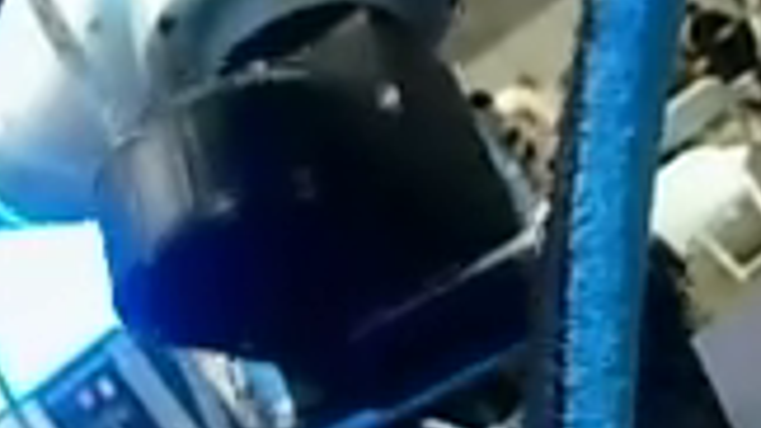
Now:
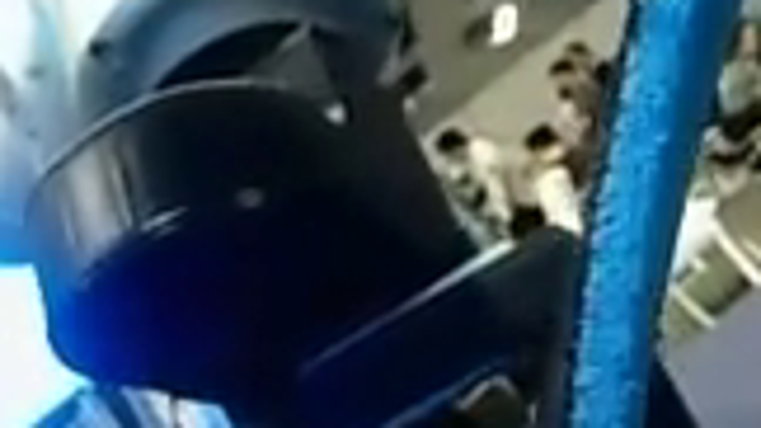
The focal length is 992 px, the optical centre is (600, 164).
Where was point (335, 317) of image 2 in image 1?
moved
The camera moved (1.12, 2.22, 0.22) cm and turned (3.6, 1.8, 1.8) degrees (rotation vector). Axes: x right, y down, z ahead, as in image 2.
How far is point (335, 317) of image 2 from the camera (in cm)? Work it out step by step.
Match in image 1: it moved, so can't triangulate
Depth: about 21.8 cm
